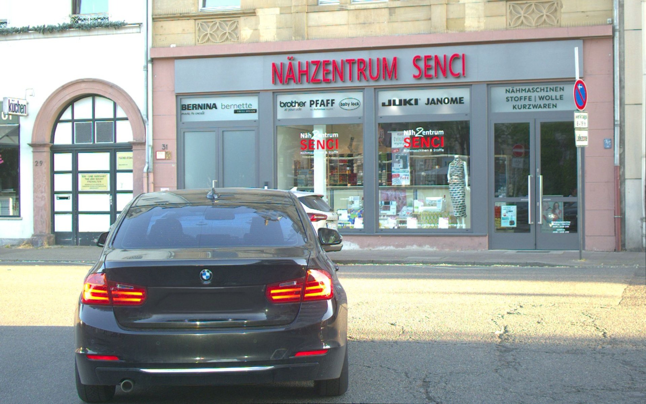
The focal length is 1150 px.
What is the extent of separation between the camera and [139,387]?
6.68m

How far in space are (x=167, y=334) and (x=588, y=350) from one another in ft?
14.3

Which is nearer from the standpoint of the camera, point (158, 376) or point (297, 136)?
point (158, 376)

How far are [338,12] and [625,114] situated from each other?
21.7 ft

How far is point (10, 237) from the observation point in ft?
93.2

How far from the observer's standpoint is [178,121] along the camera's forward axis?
26.9 m

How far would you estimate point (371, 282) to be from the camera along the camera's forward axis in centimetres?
1657

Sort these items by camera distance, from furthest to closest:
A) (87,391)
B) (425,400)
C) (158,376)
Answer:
(425,400) > (87,391) > (158,376)

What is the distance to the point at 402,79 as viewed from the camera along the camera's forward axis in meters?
25.0

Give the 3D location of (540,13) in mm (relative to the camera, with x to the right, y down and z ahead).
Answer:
(4601, -3827, 24139)

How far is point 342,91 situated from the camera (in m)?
25.6

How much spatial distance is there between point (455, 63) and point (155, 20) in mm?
7264

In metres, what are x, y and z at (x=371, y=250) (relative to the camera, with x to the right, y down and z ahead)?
(1.11, 1.13, 24.98)

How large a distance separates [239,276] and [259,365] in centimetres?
54

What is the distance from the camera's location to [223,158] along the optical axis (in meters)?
26.6

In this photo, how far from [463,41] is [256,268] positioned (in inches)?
723

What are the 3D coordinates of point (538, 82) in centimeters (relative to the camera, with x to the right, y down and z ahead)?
(455, -240, 2410)

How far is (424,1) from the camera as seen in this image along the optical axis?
24.9 metres

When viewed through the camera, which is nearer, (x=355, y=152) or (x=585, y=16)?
(x=585, y=16)

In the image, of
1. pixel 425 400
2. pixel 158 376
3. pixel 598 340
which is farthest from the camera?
pixel 598 340

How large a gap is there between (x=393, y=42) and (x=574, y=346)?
15.8 m

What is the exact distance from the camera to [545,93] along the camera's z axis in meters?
24.2

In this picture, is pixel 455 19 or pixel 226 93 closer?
pixel 455 19
